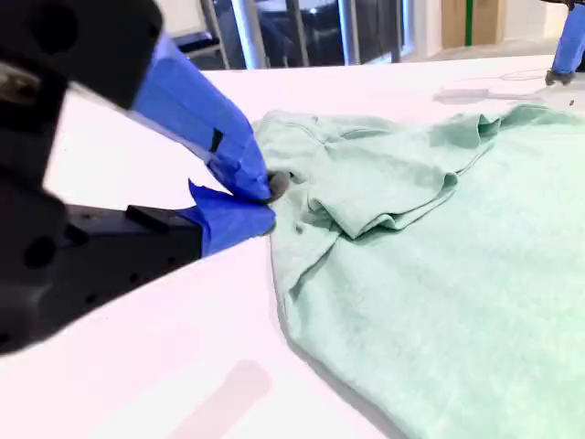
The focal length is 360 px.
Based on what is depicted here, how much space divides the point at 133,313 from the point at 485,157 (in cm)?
8.6

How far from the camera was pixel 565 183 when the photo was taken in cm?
7.2

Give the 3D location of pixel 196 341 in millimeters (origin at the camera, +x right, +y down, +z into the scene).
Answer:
(-17, 20, 60)

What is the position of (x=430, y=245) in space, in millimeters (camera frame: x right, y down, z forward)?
(25, 4, 67)

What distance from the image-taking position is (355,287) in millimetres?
62

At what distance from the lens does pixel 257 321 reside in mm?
61

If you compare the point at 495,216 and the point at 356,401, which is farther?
the point at 495,216

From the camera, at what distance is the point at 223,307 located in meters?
0.066

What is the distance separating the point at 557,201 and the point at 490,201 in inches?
0.45

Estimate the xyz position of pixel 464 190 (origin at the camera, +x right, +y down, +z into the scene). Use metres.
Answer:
(0.037, -0.007, 0.078)

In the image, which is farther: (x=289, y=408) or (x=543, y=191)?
(x=543, y=191)

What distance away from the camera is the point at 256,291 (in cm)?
6.8

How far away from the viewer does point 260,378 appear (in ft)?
0.172

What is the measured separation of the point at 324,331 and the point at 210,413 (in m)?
0.020

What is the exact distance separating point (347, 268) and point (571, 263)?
0.116ft

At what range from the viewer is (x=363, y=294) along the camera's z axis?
0.061 metres

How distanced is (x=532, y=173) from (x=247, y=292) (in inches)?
2.57

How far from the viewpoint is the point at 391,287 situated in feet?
0.199

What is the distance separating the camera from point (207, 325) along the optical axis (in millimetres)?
63
